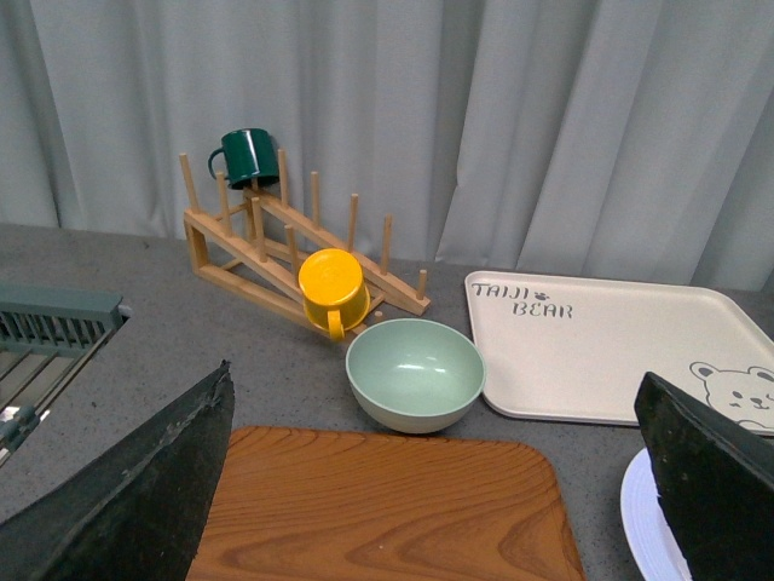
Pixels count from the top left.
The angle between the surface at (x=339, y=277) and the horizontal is 38°.
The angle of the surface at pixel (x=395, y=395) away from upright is 81°.
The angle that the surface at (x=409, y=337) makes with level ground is 65°.
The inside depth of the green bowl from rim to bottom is 0.05 metres.
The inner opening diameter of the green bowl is 0.13 metres.
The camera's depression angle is 32°.
